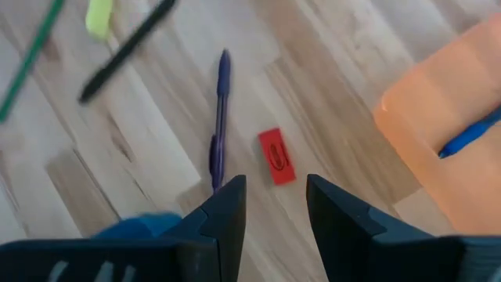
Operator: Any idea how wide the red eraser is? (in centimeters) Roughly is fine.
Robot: 2 centimeters.
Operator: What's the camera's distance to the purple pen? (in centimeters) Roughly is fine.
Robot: 24 centimeters.
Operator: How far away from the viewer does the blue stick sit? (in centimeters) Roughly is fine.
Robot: 21 centimeters.
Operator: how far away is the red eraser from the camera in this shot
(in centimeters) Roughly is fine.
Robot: 23 centimeters.
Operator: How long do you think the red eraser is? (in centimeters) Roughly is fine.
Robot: 5 centimeters.
